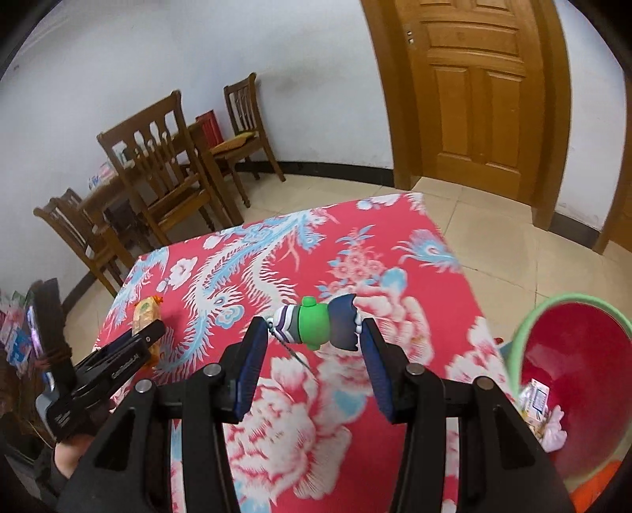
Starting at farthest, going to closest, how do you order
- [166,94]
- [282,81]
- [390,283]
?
[166,94] > [282,81] > [390,283]

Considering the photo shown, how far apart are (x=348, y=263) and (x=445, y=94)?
1.338 meters

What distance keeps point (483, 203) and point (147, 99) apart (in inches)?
118.62

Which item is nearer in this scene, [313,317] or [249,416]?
[313,317]

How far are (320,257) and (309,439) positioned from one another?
0.210m

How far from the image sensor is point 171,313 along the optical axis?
29.7 cm

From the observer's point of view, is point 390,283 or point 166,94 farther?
point 166,94

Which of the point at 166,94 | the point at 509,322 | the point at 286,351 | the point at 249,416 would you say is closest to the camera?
the point at 249,416

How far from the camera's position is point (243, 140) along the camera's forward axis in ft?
5.103

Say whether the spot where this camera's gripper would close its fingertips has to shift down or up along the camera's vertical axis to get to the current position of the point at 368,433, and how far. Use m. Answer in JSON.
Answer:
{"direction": "down", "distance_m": 0.096}

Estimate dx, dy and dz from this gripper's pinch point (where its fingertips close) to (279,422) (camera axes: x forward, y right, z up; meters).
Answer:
(0.041, -0.030, -0.099)

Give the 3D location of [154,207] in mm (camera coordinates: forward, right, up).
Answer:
(935, -745, 250)

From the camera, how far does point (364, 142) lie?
4.425ft

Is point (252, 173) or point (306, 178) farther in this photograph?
point (252, 173)

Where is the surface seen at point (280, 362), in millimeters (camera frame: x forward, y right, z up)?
(213, -32, -96)

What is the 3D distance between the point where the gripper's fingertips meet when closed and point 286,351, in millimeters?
108

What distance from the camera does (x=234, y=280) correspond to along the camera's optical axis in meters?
0.313

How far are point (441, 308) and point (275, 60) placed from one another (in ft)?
5.787

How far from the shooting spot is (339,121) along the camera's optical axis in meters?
1.340

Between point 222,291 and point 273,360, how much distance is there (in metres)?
0.132

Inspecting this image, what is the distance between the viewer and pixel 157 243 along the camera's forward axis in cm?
179.4

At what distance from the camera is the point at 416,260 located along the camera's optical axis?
26.2cm

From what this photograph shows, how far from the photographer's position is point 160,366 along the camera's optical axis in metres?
0.234

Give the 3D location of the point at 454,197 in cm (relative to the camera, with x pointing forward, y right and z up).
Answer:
(121.0, 81.7, 37.4)

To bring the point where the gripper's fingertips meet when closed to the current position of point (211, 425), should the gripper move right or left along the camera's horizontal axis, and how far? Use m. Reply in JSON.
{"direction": "left", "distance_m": 0.027}

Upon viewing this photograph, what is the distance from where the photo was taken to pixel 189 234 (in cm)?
169.4

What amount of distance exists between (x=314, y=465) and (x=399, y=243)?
256 mm
